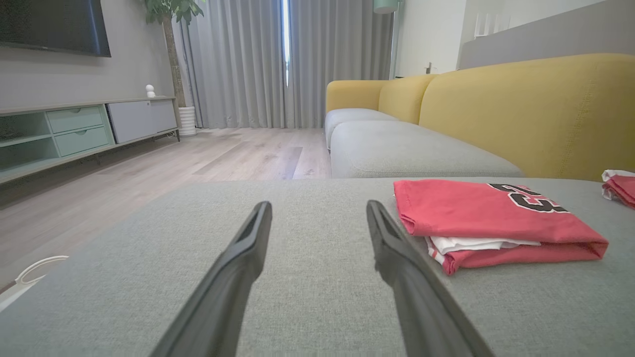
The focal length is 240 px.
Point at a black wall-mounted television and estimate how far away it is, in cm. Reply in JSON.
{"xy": [56, 25], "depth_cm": 158.1}
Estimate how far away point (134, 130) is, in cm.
206.3
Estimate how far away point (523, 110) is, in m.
0.775
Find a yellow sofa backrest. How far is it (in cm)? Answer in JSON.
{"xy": [543, 110], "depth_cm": 70.0}
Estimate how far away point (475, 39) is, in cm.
150.6
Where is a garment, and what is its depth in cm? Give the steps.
Position in the image: (448, 208)
Edges: (406, 228), (581, 221)
Size in the image = √((581 - 406)² + (228 - 221)²) = 175 px
Real size ≈ 20.4 cm
Distance from the camera = focal length · real size / size in the image = 240 · 20.4 / 175 = 28.0 cm
